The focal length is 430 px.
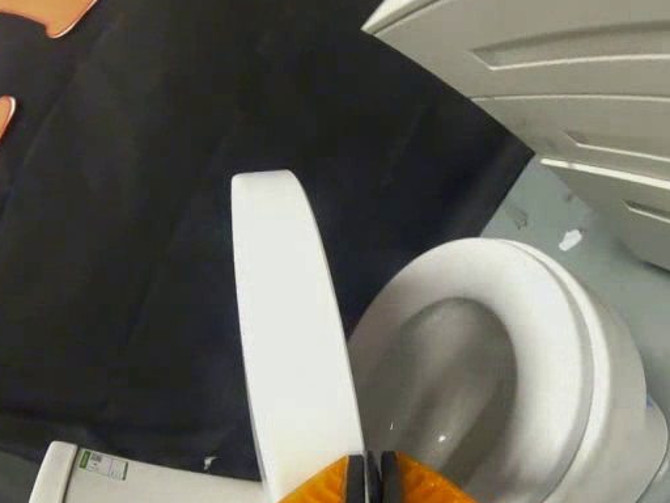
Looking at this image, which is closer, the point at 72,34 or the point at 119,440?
the point at 72,34

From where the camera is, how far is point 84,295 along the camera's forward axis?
35.65 inches

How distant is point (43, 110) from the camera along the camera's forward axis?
2.431 ft

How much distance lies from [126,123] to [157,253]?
0.345 metres

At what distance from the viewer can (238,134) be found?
89.8 centimetres

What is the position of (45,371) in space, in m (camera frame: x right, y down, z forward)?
(-0.802, 0.345, 0.933)

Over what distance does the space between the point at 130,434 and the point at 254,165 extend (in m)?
0.989

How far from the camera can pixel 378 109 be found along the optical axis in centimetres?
96.1

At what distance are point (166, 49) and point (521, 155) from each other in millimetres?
952

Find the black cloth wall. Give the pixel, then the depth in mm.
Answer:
[149,169], 865 mm

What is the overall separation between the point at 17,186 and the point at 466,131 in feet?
3.607

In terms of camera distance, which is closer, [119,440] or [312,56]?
[312,56]

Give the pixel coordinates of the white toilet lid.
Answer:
[291,325]

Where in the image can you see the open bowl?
[449, 377]

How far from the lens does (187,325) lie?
40.32 inches

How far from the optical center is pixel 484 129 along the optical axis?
103.8cm

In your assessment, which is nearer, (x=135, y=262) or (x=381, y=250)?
(x=135, y=262)

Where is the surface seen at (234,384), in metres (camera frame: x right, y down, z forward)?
(-0.293, 0.428, 1.151)

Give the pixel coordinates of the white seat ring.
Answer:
(568, 351)

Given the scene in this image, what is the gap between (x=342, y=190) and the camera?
1015mm

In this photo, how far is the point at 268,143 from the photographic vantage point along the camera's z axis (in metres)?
0.926
